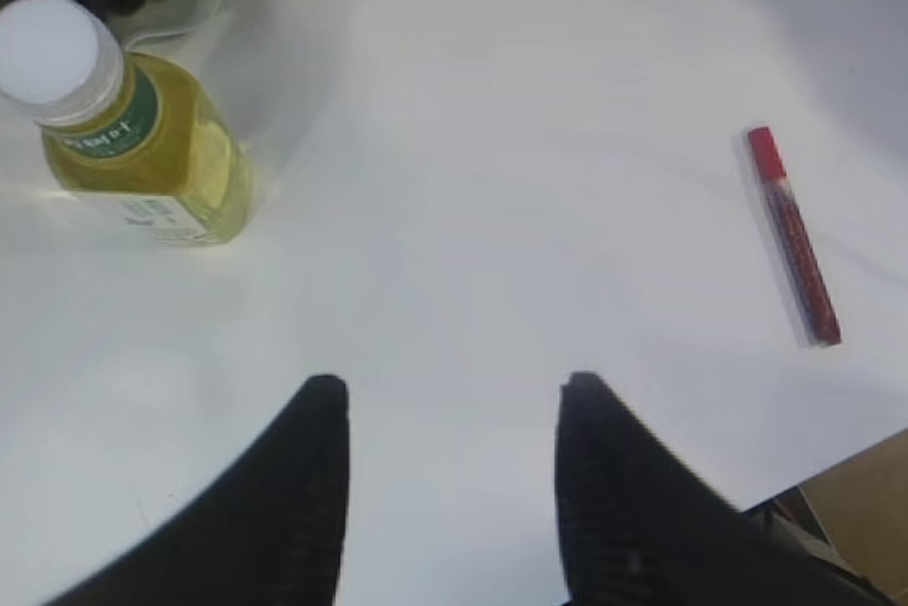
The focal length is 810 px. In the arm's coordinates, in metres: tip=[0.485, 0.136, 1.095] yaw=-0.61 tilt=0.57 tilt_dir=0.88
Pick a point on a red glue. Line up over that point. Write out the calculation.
Red glue: pixel (795, 261)
Where the gripper would land: (415, 395)
Gap right in the picture ≈ 0.217 m
Gap up in the picture ≈ 0.077 m
Picture right, in the arm's axes = (cos(yaw), sin(yaw)) = (cos(-0.61), sin(-0.61)) = (0.820, -0.573)
Picture up, in the arm's axes = (-sin(yaw), cos(yaw)) = (0.573, 0.820)
Move = gap right × picture right + gap up × picture up = 0.217 × (0.820, -0.573) + 0.077 × (0.573, 0.820) = (0.222, -0.061) m
Target = tip + move = (0.485, 0.136) + (0.222, -0.061) = (0.707, 0.075) m
Distance to move = √(0.222² + (-0.061)²) = 0.230 m
Lined up to begin with (within 0.02 m)? 0.230 ≥ 0.02, so no
